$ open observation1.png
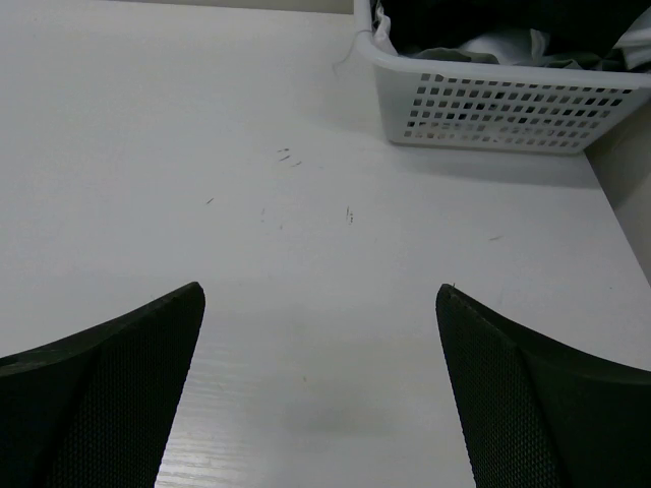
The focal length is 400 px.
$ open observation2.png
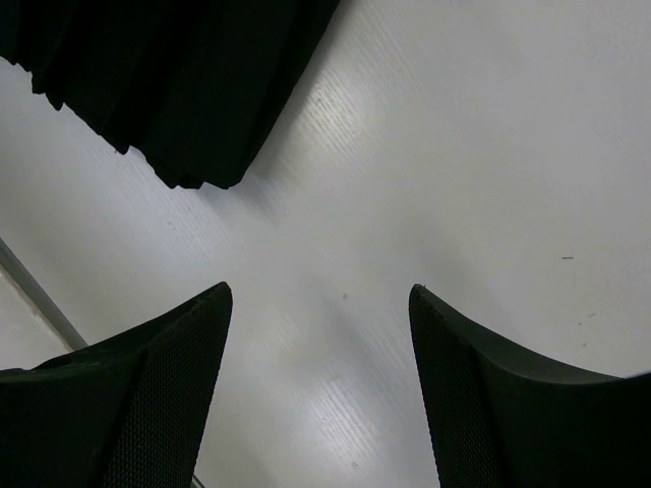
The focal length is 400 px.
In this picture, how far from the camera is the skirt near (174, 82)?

~249mm

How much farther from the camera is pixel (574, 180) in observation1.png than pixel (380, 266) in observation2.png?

72mm

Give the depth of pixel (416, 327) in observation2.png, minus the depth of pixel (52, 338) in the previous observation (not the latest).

-124mm

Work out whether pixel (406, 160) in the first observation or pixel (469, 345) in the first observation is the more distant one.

Pixel (406, 160) in the first observation

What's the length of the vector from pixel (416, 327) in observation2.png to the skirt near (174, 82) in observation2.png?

~214mm

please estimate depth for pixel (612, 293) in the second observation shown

~285mm

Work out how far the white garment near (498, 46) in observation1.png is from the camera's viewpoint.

~321mm

